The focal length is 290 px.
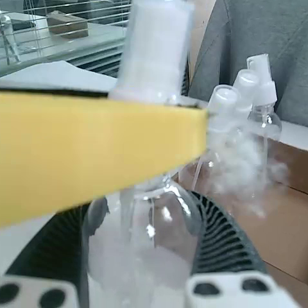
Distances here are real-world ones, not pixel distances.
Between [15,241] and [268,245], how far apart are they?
23.2cm

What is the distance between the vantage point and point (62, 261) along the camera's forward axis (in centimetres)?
8.2

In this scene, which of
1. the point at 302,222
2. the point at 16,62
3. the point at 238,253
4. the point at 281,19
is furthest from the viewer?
the point at 16,62

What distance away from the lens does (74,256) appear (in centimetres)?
8.4

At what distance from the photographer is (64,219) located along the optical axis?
10.0 cm

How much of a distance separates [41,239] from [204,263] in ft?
0.16

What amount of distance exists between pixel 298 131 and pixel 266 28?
5.91 inches

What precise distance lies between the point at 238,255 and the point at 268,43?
396 mm

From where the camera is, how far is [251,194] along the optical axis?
0.979ft

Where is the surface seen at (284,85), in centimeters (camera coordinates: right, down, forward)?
(18.7, -9.9, 41.9)

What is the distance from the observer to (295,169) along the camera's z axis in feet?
0.98

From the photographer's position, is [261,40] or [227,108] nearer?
[227,108]

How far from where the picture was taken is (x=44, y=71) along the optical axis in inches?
25.56

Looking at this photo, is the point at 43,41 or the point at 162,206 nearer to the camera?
the point at 162,206

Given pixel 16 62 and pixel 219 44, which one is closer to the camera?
pixel 219 44

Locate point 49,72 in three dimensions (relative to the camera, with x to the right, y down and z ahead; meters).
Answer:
(-0.233, -0.183, 0.649)

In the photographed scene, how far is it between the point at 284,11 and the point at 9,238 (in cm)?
42.2

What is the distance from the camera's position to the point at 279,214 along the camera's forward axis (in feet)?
0.93

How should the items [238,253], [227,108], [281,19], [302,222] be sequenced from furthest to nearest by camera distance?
[281,19] → [302,222] → [227,108] → [238,253]

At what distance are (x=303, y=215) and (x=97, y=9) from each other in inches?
33.02

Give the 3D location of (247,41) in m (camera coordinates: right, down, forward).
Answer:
(0.135, -0.162, 0.421)

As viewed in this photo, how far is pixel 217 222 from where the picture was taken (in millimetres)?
100

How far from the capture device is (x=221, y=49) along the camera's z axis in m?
0.46
